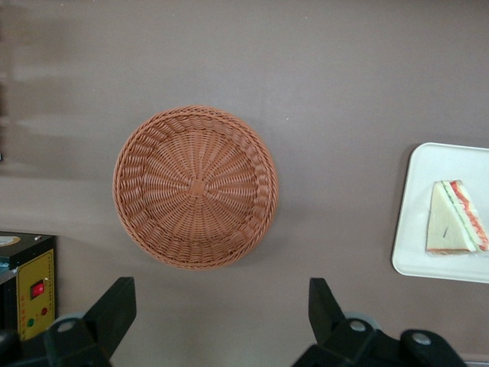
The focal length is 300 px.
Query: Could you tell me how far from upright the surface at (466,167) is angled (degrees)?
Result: 89
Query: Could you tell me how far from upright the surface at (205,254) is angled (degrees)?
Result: 33
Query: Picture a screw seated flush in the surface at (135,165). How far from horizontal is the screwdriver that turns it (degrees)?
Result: 33
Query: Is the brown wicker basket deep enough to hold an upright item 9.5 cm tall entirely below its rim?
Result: No
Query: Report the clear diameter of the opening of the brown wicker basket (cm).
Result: 27.5
